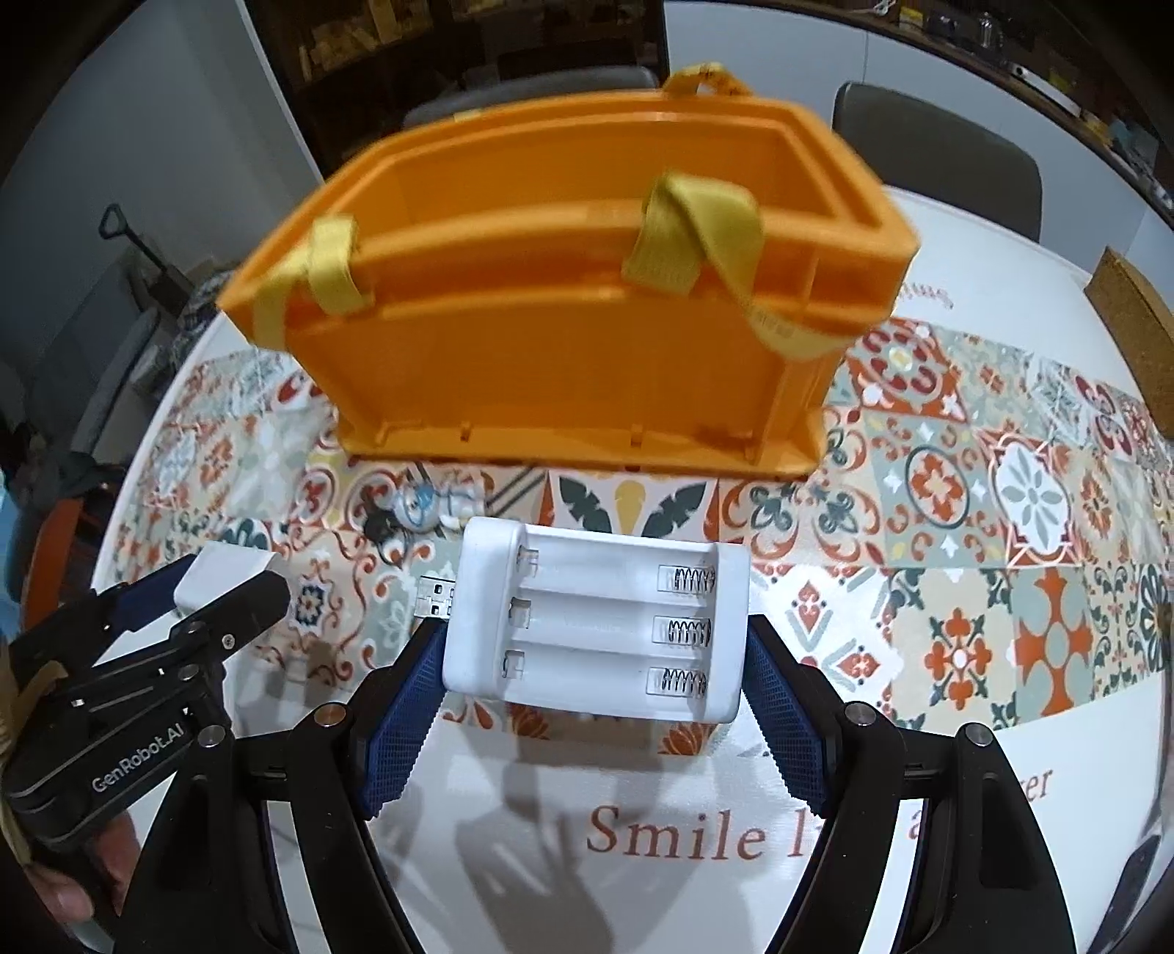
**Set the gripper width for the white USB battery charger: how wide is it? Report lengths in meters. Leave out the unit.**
0.046

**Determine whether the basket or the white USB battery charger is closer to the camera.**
white USB battery charger

